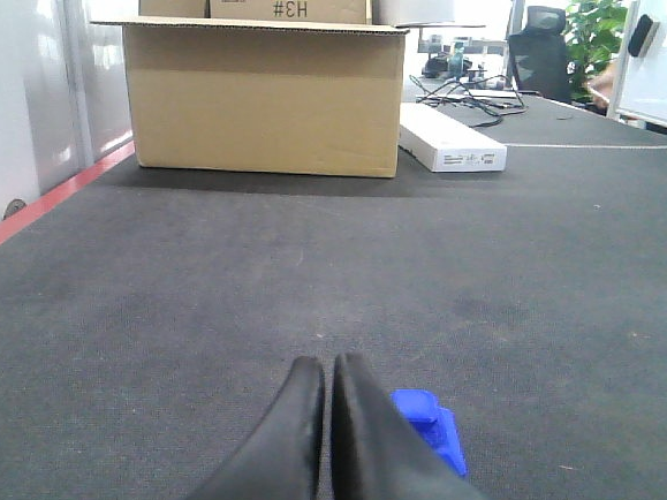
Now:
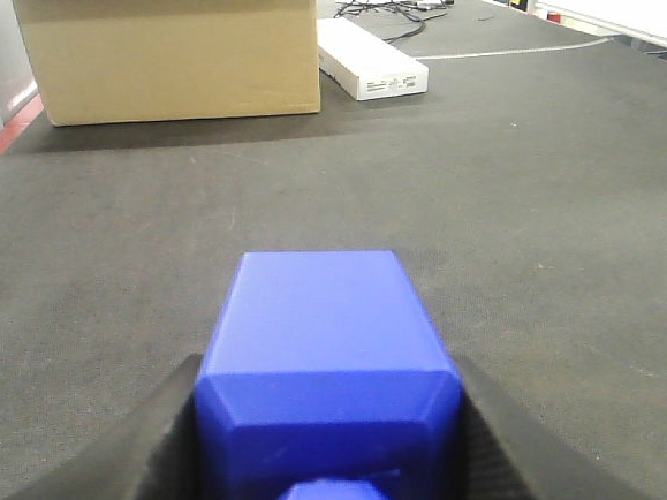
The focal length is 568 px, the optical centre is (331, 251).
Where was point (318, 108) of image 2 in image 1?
[393, 174]
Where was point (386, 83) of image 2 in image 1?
[463, 158]
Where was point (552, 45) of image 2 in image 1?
[635, 144]
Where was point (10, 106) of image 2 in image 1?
[104, 149]
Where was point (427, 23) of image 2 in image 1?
[505, 118]
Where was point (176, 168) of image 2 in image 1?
[250, 210]
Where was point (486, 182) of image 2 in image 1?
[569, 252]
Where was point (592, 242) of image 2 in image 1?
out of view
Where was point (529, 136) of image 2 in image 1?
[614, 217]
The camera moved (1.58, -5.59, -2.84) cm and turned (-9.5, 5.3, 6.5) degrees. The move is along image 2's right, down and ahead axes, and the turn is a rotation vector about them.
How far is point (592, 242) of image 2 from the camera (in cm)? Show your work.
In image 1: out of view, so can't triangulate
Estimated depth ~ 59.5 cm
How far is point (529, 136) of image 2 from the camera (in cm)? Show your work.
In image 1: (614, 217)
Lens distortion: small
Corrected for the turn = (614, 217) rotated by (9.5, -5.3, -6.5) degrees = (547, 95)
Disparity in y = 95 - 136 = -41 px
Pixels from centre = 95 - 251 = -156 px
Depth = (focal length * move down - pixels from centre * move ahead) / disparity = (568 * (-5.59) - (-156) * (-2.84)) / (-41) = (-3175.12 - 443.04) / (-41) = -3618.16 / (-41) = 88.2 cm
